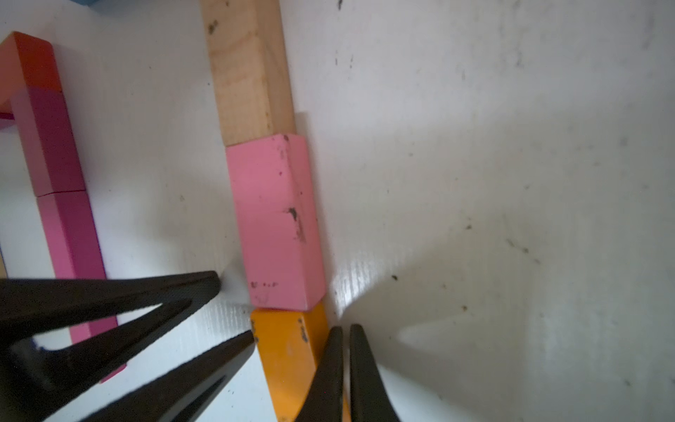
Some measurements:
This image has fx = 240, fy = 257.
line length the surface at <112, 180> to the pink block at <273, 219>: 13.2 cm
the orange block at <285, 354> depth: 8.9 cm
lens-to-surface at <111, 100> distance: 13.3 cm
the surface at <211, 271> camera distance: 11.7 cm
the surface at <112, 180>/the surface at <161, 327> farther from lens: the surface at <112, 180>
Euclidean the orange block at <285, 354>–the surface at <161, 327>: 5.9 cm
the pink block at <273, 219> distance to camera: 8.5 cm
